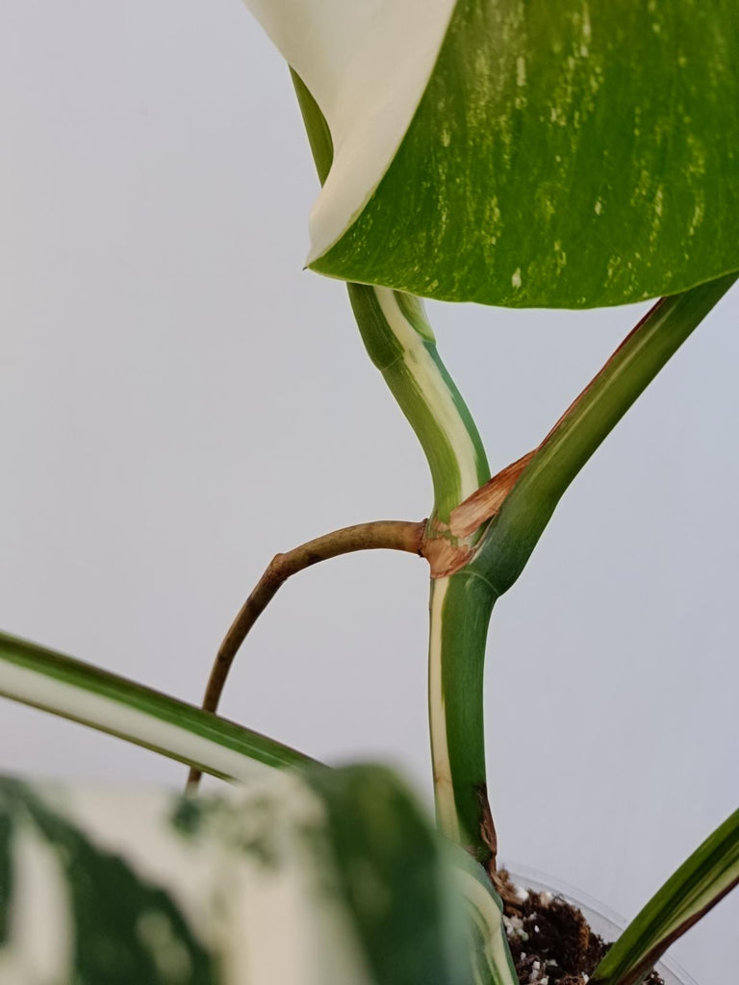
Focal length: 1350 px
What's farther from the viewpoint: the brown aerial root or the dried brown tissue on stem at 502,485? Reply in plain English.
As for the brown aerial root and the dried brown tissue on stem at 502,485, the farther away is the brown aerial root.
distance from the dried brown tissue on stem at 502,485 to the brown aerial root at 290,568? No need to be exact. Reply in plain English.
As the crow flies, the dried brown tissue on stem at 502,485 to the brown aerial root at 290,568 is 8 cm.
Which of the variegated stem at 452,481 and the surface at 342,56 is at the front, depth-wise? Reply in plain English.
For the variegated stem at 452,481 versus the surface at 342,56, closer to the camera is the surface at 342,56.
What is the distance between the variegated stem at 452,481 and the surface at 651,138, measured point to point? No need to be exact. Reply in plain English.
The variegated stem at 452,481 and the surface at 651,138 sit about 10 cm from each other.
What's the depth to the surface at 452,606? No need to be exact. Reply in plain English.
The camera sees the surface at 452,606 at a depth of 28 cm.
